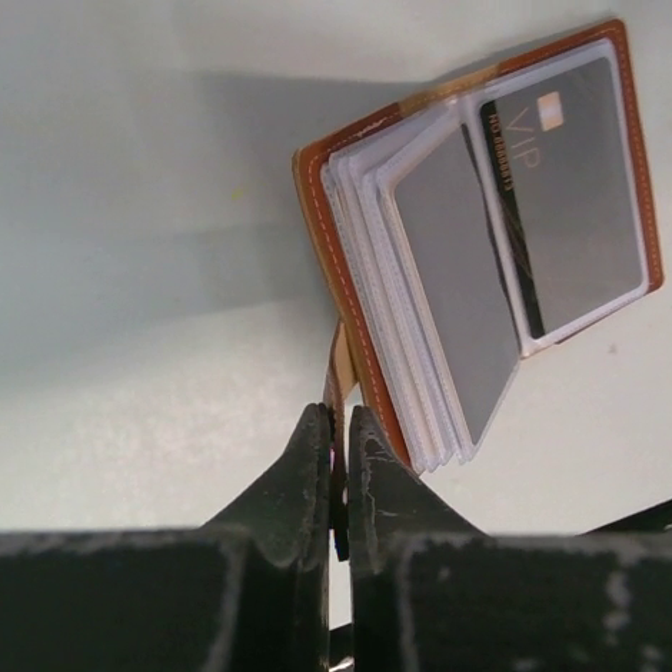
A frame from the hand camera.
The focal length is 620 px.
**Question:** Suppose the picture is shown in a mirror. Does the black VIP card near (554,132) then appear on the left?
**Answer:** Yes.

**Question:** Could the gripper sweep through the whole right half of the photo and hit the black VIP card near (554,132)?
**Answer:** Yes.

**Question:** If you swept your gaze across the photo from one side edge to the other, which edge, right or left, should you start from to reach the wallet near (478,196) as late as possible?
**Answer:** Left.

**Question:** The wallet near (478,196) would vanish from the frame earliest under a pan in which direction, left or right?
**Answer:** Left.

